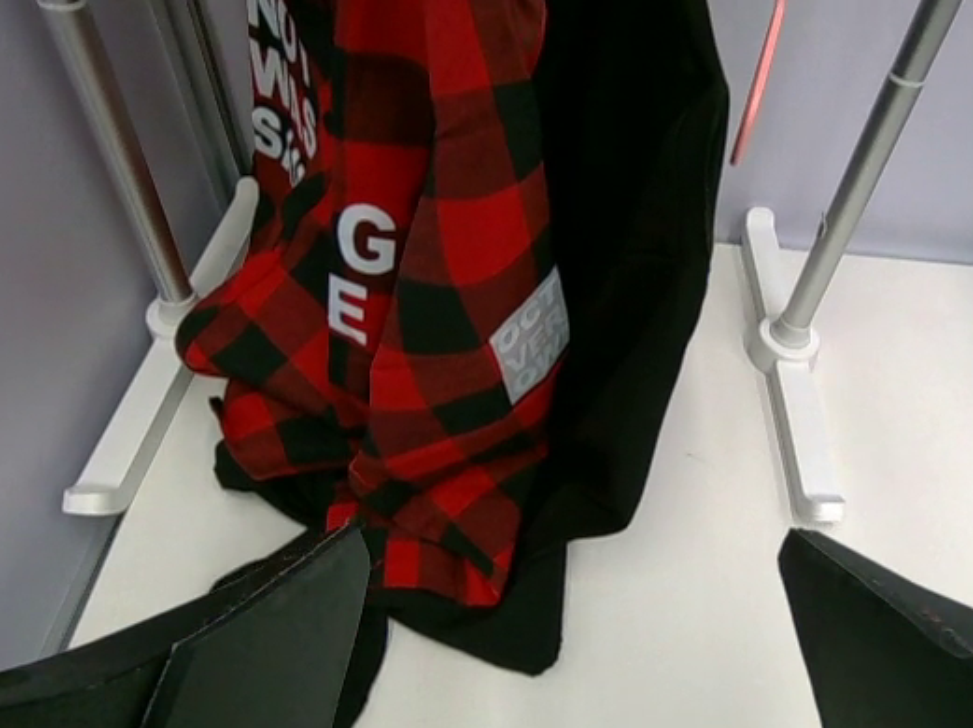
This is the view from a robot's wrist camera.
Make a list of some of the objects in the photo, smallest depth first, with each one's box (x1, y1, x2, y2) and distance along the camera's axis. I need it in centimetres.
1. black cloth: [217, 0, 728, 715], 29.5 cm
2. red plaid shirt: [177, 0, 566, 605], 32.9 cm
3. white metal clothes rack: [37, 0, 258, 515], 49.0 cm
4. black cloth: [215, 441, 342, 528], 49.2 cm
5. white metal clothes rack: [743, 0, 962, 525], 62.3 cm

